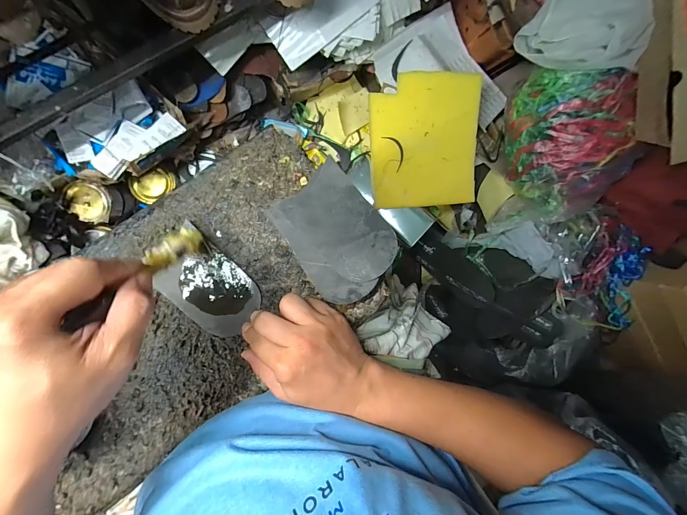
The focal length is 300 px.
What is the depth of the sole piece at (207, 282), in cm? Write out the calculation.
Opposite edges: (162, 270), (239, 334)
Actual size ≈ 11.1 cm
Size in pixels = sqrt((239 - 162)^2 + (334 - 270)^2) = 100 px
Distance from the camera = focal length * actual size / size in pixels = 300 * 11.1 / 100 = 33.3 cm
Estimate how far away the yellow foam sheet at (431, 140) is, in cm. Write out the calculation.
Opposite edges: (424, 71), (424, 207)
Actual size ≈ 29.7 cm
Size in pixels = 207 - 71 = 136 px
Distance from the camera = focal length * actual size / size in pixels = 300 * 29.7 / 136 = 65.5 cm
